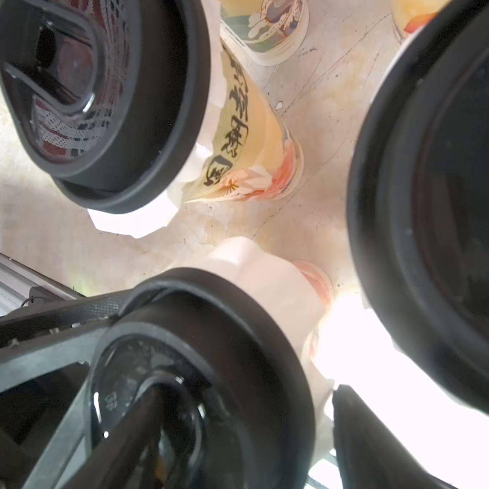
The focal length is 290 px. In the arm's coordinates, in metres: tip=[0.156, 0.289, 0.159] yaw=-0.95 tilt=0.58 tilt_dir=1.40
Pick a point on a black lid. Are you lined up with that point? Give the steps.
Black lid: at (104, 65)
Where the gripper would land: (247, 412)
Offset right in the picture ≈ -0.030 m
Offset up in the picture ≈ 0.098 m
Picture right, in the arm's axes = (cos(yaw), sin(yaw)) = (cos(-0.95), sin(-0.95)) = (0.582, -0.813)
Picture up, in the arm's axes = (-sin(yaw), cos(yaw)) = (0.813, 0.582)
Move = offset right × picture right + offset up × picture up = -0.030 × (0.582, -0.813) + 0.098 × (0.813, 0.582) = (0.062, 0.081) m
Target = tip + move = (0.156, 0.289) + (0.062, 0.081) = (0.218, 0.370) m
Length of the move = √(0.062² + 0.081²) = 0.102 m
Lined up (within 0.02 m)? 0.102 ≥ 0.02, so no
